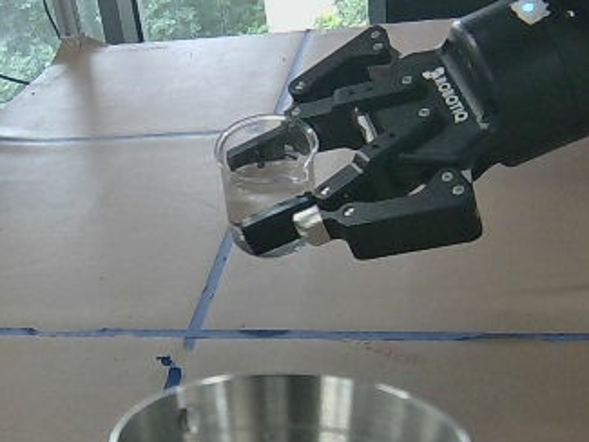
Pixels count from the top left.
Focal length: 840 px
Depth-wise, of pixel (53, 249) and pixel (75, 361), the nearer is pixel (75, 361).
From where the picture was taken, pixel (234, 71) is about 119.2 centimeters away.
The straight-line distance between pixel (20, 381) and pixel (209, 339) is 14.3 centimeters.
distance from pixel (232, 249) to pixel (53, 249) is roughly 17.5 centimeters
Relative to the camera, pixel (579, 267) sits at a depth of 67.3 centimeters.
Between pixel (209, 339) and pixel (232, 249), the object deeper in the scene is pixel (232, 249).
Going straight from pixel (234, 71) to pixel (75, 361) covers 65.9 centimeters.
